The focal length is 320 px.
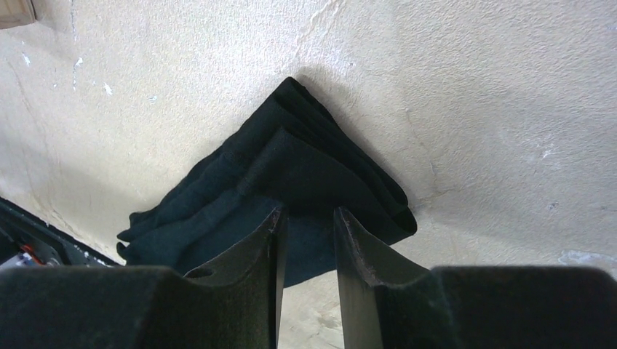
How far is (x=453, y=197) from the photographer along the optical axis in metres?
0.14

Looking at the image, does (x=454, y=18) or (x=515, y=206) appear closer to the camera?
(x=454, y=18)

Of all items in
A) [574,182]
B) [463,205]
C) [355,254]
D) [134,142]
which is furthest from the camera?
[134,142]

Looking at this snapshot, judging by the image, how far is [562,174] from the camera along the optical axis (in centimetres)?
11.4

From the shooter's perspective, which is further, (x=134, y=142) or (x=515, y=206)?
(x=134, y=142)

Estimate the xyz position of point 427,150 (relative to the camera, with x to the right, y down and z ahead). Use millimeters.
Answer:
(46, -12, 130)

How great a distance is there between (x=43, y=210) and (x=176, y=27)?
0.34 meters

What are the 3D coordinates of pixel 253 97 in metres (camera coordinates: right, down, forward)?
(-0.029, -0.039, 0.150)

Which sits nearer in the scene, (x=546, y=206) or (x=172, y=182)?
(x=546, y=206)

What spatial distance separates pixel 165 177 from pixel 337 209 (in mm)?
137

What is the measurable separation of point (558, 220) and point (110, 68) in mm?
234

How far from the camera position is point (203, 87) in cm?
15.9

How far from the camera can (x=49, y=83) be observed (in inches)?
8.33

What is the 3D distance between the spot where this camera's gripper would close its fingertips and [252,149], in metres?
0.04

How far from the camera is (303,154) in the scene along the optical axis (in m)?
0.14

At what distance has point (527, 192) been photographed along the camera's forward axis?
123 mm

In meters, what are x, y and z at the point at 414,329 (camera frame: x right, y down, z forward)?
(0.014, 0.022, 0.045)

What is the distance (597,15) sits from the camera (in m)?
0.09

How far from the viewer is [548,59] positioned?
9.7cm

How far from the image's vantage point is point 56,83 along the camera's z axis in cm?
20.8

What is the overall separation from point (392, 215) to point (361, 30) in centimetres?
8.0

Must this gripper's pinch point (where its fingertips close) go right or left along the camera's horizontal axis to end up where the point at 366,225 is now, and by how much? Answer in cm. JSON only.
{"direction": "right", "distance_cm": 2.7}

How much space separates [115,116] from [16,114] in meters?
0.12

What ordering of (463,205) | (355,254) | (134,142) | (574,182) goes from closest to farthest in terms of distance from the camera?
(355,254)
(574,182)
(463,205)
(134,142)

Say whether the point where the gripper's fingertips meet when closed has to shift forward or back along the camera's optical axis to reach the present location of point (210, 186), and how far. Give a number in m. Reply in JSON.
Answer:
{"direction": "forward", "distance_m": 0.033}

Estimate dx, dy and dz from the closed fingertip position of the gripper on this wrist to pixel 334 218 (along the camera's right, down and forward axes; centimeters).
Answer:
(1.1, 0.3, 0.2)

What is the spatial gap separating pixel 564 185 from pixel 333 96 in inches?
3.71
